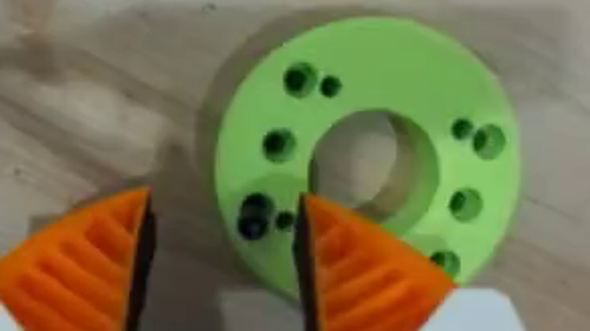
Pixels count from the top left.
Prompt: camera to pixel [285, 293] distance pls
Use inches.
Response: 8.3in or so.

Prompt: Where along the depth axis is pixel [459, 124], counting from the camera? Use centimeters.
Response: 21.6cm from the camera.

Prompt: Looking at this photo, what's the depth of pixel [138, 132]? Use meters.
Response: It's 0.210m away.

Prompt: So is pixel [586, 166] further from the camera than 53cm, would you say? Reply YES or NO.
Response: NO

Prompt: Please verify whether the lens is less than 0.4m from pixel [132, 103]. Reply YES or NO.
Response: YES

